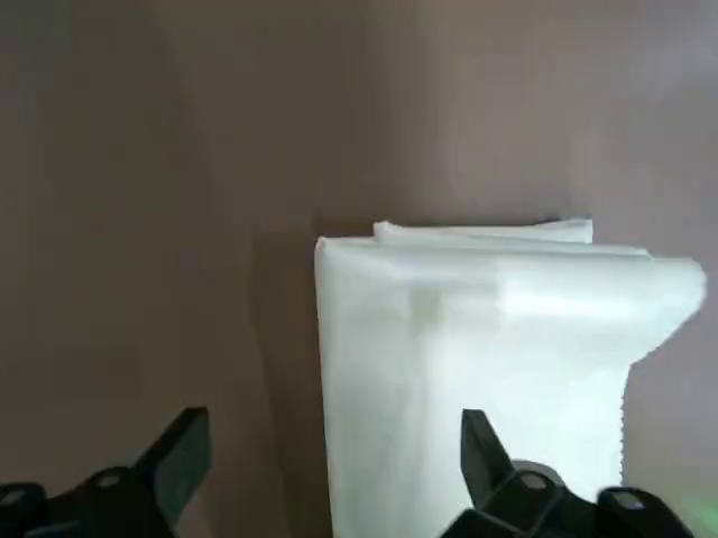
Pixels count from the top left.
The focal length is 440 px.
(1) depth check: the point at (131, 226) vs the point at (609, 494), which is farther
[a] the point at (609, 494) [b] the point at (131, 226)
Solution: b
(2) what's the real distance the point at (131, 226) to the point at (672, 108)
[a] 7.5 inches [b] 14.7 inches [c] 2.0 inches [d] 3.9 inches
Solution: b
(3) Which of the point at (397, 487) and the point at (131, 307) is at the greater distance from the camera?
[a] the point at (397, 487) [b] the point at (131, 307)
Solution: a
(4) What's the range from the camera to the point at (405, 311)?
[a] 12.3 inches [b] 19.0 inches [c] 29.3 inches [d] 8.0 inches
Solution: d
(5) checking depth order, the point at (654, 299) or the point at (672, 108) nearer the camera?
[a] the point at (672, 108) [b] the point at (654, 299)
Solution: b
(6) What distance is there between the point at (131, 307) and the point at (654, 299)?
[a] 17.5 inches [b] 8.8 inches
Solution: b
(7) How long would a straight line from the point at (609, 494) to the point at (405, 311) be?
[a] 3.1 inches [b] 4.7 inches
Solution: b
